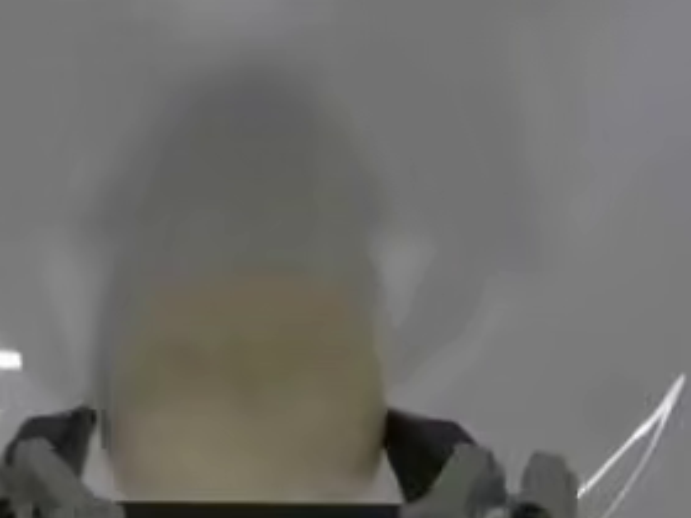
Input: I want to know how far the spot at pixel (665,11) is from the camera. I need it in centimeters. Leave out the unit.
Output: 26.1
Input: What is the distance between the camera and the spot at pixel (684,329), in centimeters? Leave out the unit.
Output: 28.1
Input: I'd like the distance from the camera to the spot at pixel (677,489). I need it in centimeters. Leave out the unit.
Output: 28.7
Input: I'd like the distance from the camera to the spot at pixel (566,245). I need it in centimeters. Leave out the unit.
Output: 26.9
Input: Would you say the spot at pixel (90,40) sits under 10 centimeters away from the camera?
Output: no
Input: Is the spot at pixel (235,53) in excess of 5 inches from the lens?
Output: yes
